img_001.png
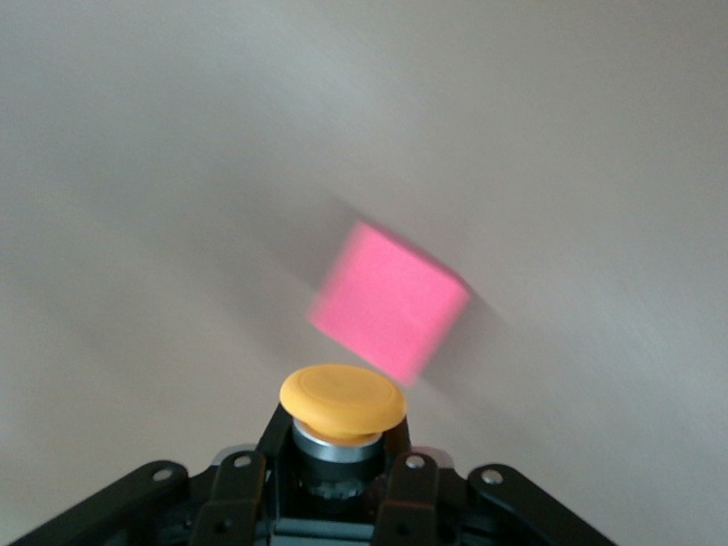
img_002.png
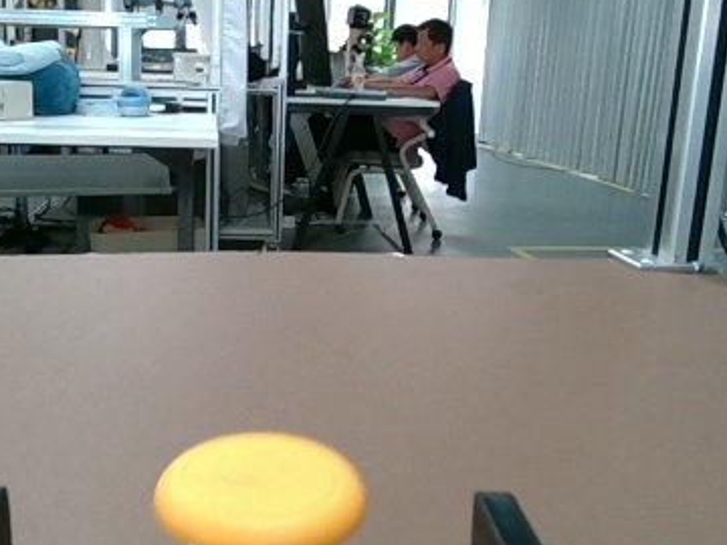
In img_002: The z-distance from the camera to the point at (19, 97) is 182.5 centimetres.
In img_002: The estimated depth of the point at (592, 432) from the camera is 34.7 centimetres.
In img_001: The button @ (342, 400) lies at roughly 12.9 centimetres from the camera.
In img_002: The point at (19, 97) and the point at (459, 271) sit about 159.4 centimetres from each other.
